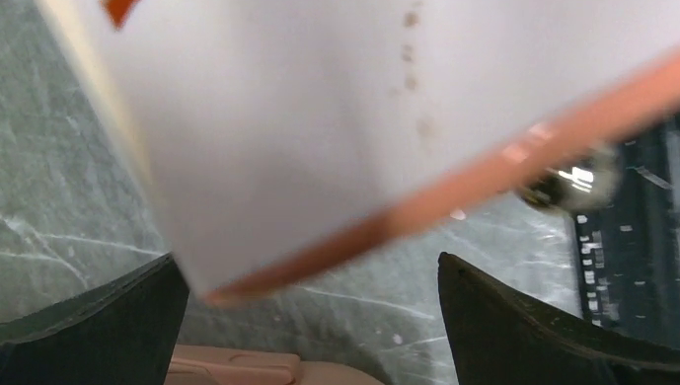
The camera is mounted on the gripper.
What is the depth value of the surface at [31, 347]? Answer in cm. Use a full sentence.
From the lens, the surface at [31, 347] is about 6.7 cm away.
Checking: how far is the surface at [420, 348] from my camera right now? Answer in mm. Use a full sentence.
The range from the camera to the surface at [420, 348] is 324 mm.
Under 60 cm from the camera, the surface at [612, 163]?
Yes
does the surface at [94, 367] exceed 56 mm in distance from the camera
Yes
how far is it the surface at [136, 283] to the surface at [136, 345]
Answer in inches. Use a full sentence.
Measured point to point, the surface at [136, 283] and the surface at [136, 345] are 0.6 in apart.
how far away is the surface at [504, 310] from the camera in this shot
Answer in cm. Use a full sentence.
The distance between the lens and the surface at [504, 310] is 9.2 cm.
